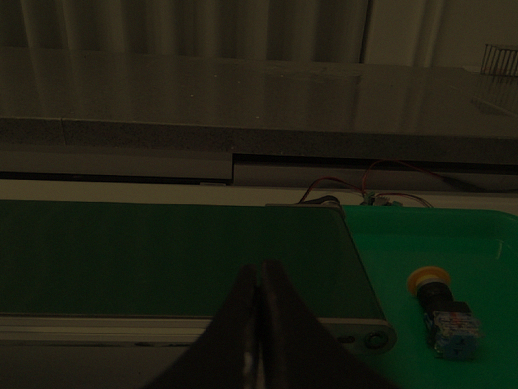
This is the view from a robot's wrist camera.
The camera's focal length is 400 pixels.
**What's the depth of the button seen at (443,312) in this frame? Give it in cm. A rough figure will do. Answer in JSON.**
{"estimate_cm": 32}

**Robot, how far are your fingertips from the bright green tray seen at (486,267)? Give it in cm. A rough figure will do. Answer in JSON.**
{"estimate_cm": 40}

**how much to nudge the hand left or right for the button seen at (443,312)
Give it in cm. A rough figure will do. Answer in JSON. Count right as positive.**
{"right_cm": 15}

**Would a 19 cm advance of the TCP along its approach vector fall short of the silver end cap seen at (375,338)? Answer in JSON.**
{"estimate": false}

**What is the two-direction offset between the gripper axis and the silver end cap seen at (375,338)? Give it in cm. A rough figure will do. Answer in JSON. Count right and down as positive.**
{"right_cm": 7, "down_cm": 11}

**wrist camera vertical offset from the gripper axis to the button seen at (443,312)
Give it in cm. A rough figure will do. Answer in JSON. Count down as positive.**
{"down_cm": 14}

